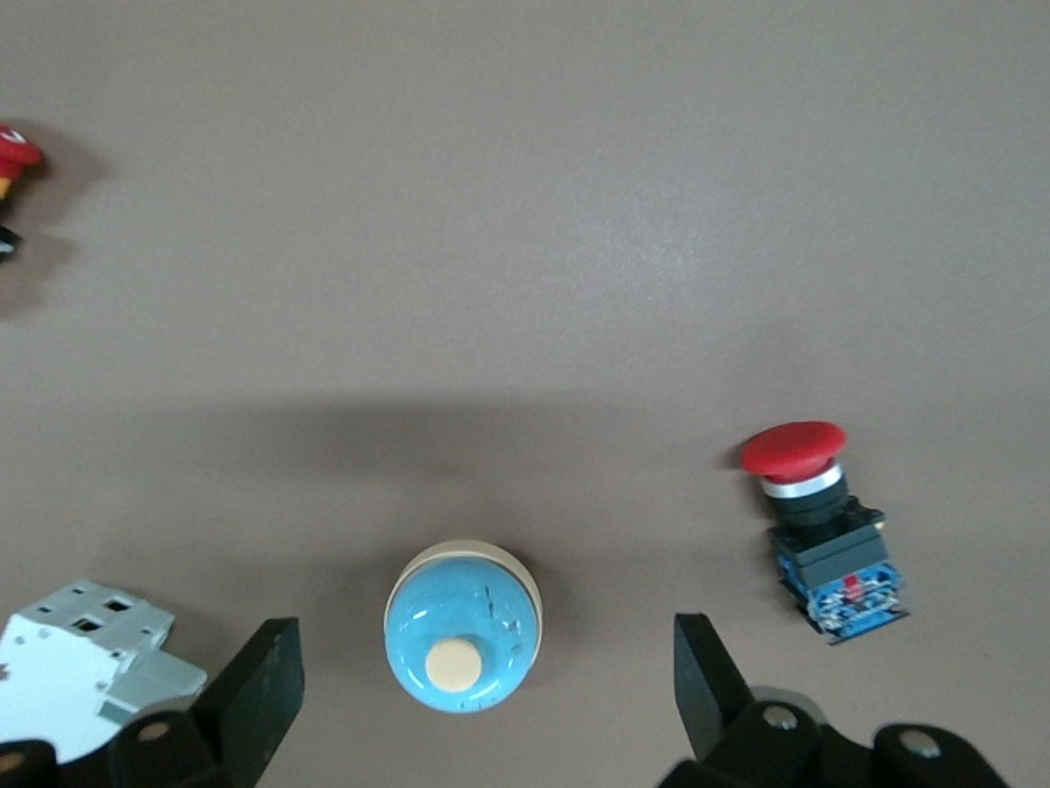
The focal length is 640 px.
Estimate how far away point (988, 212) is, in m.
0.247
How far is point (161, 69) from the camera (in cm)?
24.4
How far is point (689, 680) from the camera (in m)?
0.132
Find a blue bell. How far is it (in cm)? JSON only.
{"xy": [465, 627], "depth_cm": 22.8}
